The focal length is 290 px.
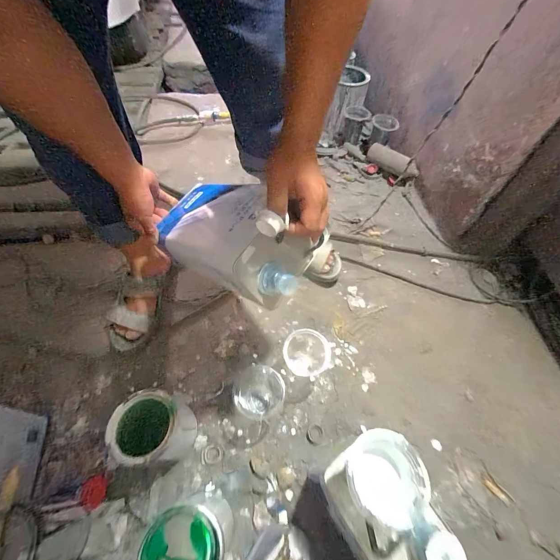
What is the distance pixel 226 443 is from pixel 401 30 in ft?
4.136

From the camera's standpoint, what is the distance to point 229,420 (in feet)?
1.914

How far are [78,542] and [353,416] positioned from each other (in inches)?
20.12

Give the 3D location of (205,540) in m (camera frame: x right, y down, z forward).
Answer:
(-0.099, 0.345, 0.391)

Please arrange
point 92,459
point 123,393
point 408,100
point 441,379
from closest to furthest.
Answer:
point 92,459 < point 123,393 < point 441,379 < point 408,100

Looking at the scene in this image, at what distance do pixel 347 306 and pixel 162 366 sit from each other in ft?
1.502

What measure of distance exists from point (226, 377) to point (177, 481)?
0.635 feet

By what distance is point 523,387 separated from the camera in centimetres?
66.6

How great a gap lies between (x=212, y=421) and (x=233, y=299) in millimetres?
270

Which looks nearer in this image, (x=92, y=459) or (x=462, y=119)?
(x=92, y=459)

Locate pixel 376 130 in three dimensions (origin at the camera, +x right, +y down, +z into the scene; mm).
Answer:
(360, -560, 1048)

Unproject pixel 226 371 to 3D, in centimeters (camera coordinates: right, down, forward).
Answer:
(-11.6, 20.0, 63.4)

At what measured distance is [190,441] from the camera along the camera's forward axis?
22.12 inches

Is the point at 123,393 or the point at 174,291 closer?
the point at 123,393

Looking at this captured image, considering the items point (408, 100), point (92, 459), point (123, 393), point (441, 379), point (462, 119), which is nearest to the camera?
point (92, 459)

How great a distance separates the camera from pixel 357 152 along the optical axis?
3.471 ft

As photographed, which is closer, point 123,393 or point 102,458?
point 102,458

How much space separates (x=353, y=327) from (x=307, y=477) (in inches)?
12.92

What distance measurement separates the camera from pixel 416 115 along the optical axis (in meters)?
0.945

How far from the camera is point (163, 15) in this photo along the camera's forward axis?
1.997 metres

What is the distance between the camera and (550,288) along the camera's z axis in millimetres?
768

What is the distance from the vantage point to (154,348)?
2.134 ft

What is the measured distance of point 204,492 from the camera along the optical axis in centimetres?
52.0
